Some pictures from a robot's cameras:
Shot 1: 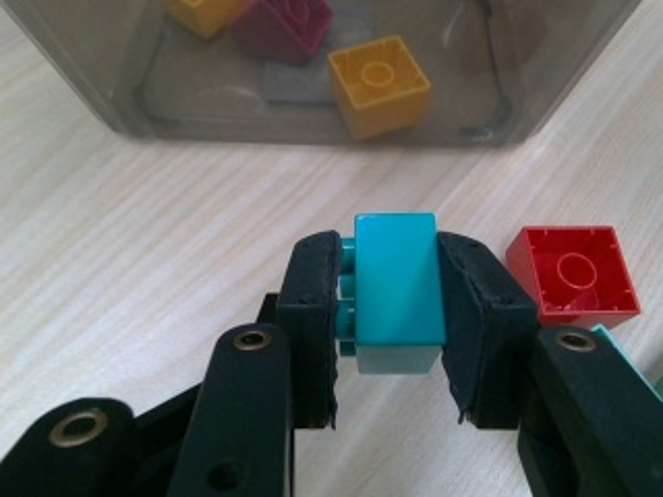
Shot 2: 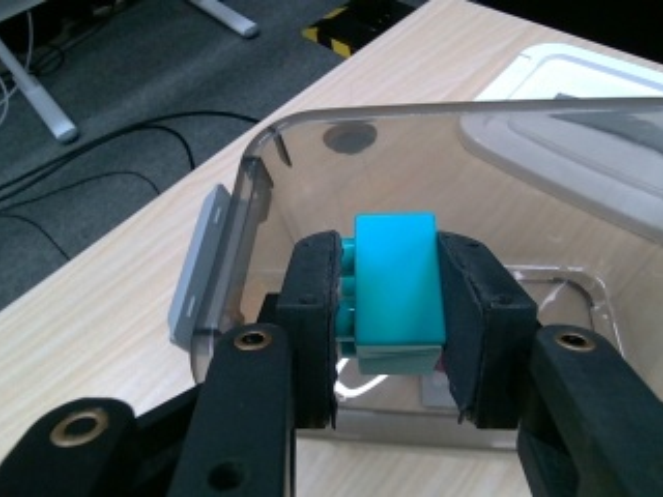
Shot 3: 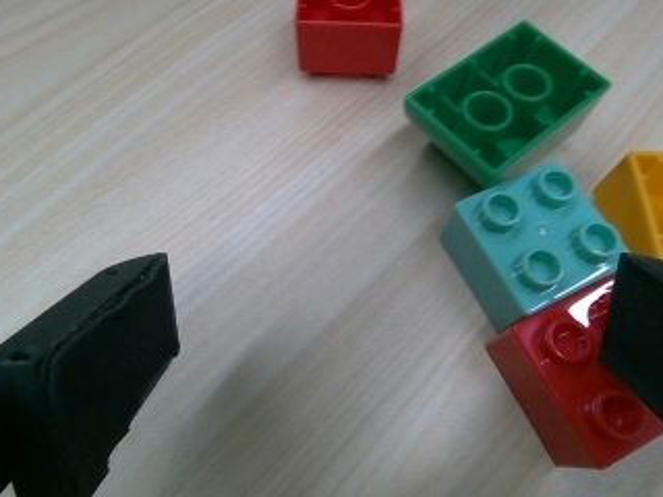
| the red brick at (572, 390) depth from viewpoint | 3.6 inches |
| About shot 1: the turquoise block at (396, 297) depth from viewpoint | 3.6 inches |
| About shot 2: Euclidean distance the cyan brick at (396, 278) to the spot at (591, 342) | 1.7 inches |
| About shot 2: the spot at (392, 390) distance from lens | 11.1 inches |
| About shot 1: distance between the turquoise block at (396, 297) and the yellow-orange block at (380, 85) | 3.8 inches |
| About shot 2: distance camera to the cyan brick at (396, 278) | 4.0 inches |
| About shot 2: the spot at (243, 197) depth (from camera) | 8.8 inches |
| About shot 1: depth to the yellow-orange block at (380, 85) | 6.3 inches |
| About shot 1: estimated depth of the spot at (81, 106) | 8.2 inches |
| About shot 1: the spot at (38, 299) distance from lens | 6.5 inches |
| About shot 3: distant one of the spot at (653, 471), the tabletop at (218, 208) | the tabletop at (218, 208) |
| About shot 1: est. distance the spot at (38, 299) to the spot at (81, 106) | 3.7 inches |
